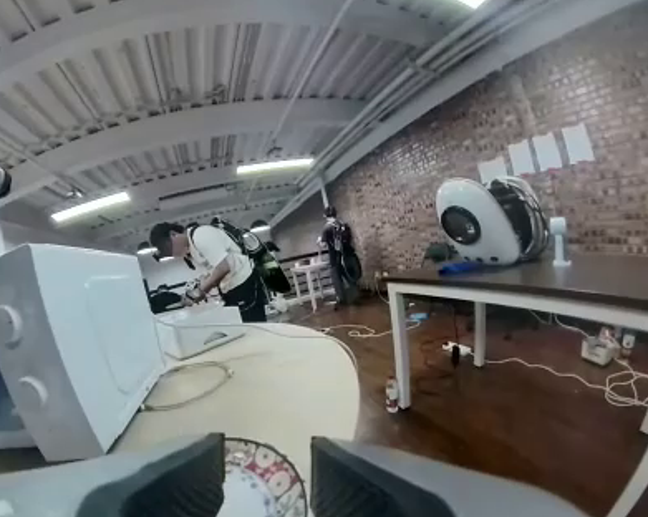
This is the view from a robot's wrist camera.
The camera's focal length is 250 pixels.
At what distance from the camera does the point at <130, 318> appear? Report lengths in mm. 303
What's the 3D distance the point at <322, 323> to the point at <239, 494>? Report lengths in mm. 3016
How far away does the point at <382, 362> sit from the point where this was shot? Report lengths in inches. 71.9
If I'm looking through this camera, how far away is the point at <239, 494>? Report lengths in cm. 13.0
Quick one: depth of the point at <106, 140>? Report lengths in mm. 2118
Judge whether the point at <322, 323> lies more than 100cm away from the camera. Yes.
